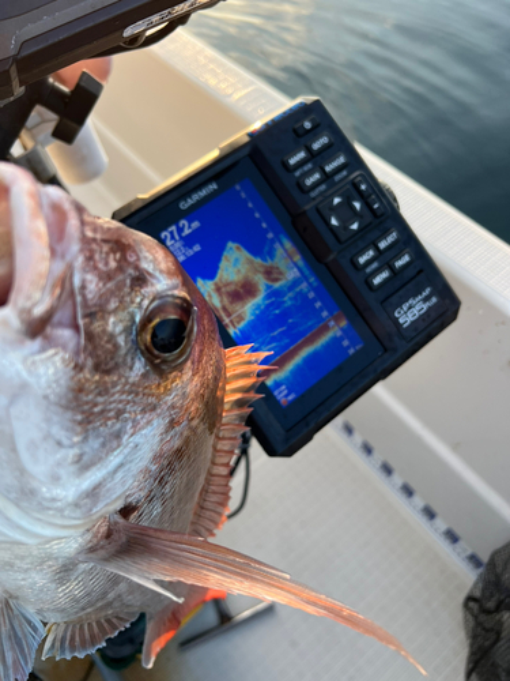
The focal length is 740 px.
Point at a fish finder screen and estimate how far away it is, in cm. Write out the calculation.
Pixel: (263, 288)
Endpoints: (203, 206), (325, 375)
Apparent span = √((325 - 203)² + (375 - 206)²) = 208 px
Real span ≈ 10.1 cm
Distance from the camera = focal length × real span / apparent span = 740 × 10.1 / 208 = 35.9 cm
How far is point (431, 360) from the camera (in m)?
0.46
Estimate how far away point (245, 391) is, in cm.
31.8
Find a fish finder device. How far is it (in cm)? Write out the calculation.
Pixel: (302, 264)
Endpoints: (229, 142), (367, 387)
Apparent span = √((367 - 229)² + (387 - 142)²) = 281 px
Real span ≈ 13.7 cm
Distance from the camera = focal length × real span / apparent span = 740 × 13.7 / 281 = 36.1 cm
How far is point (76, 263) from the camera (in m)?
0.22
